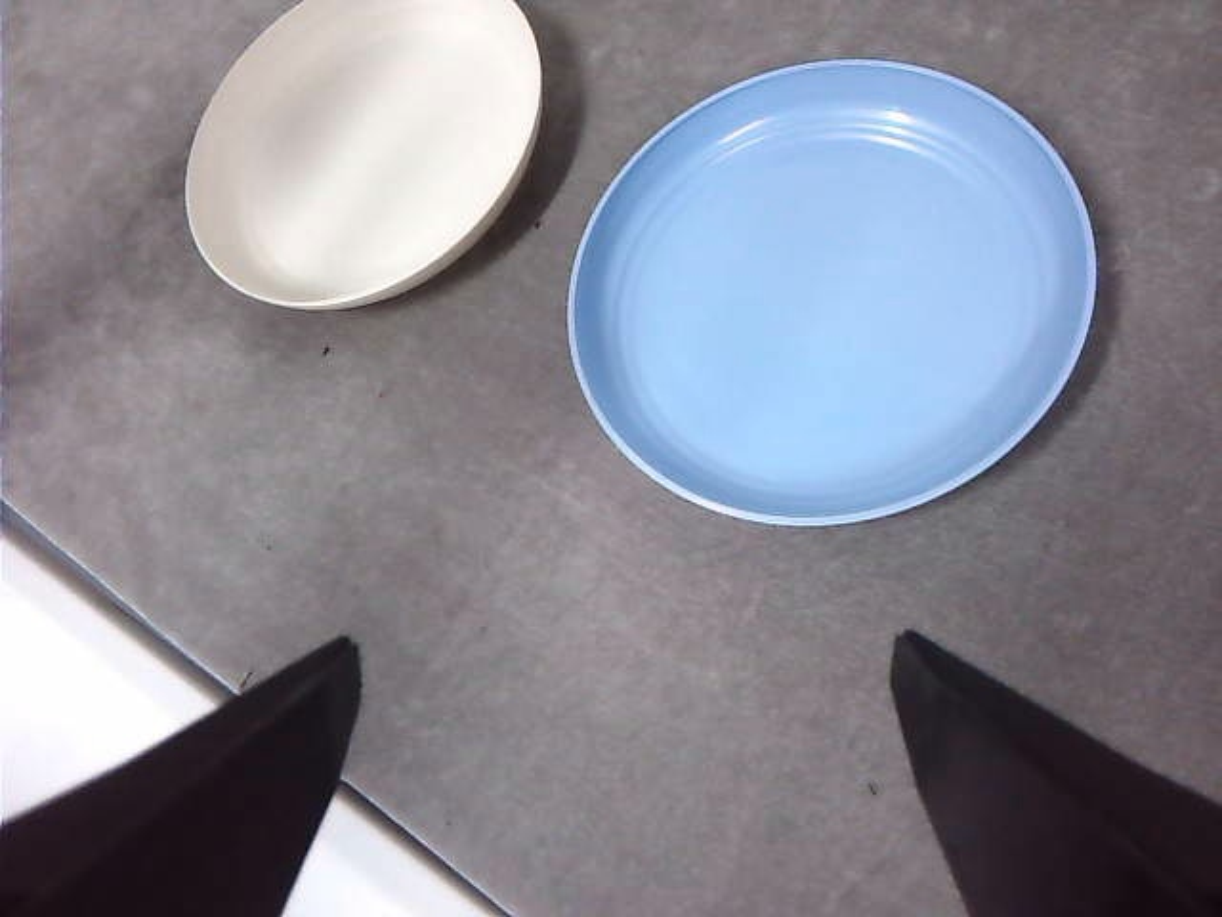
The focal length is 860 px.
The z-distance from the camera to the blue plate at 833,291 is 35.4 cm.
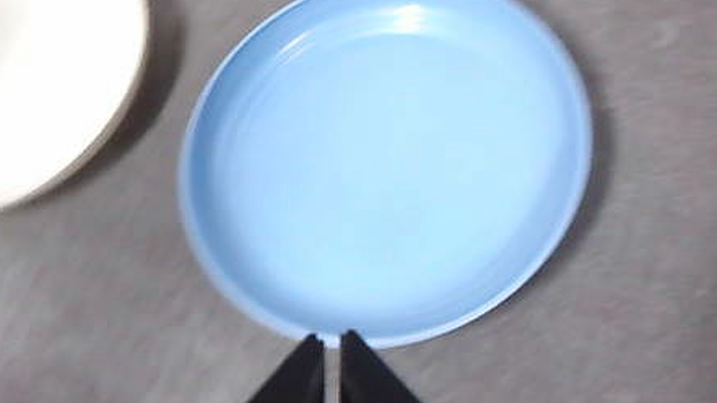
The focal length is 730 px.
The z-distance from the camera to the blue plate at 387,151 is 37.2 cm.
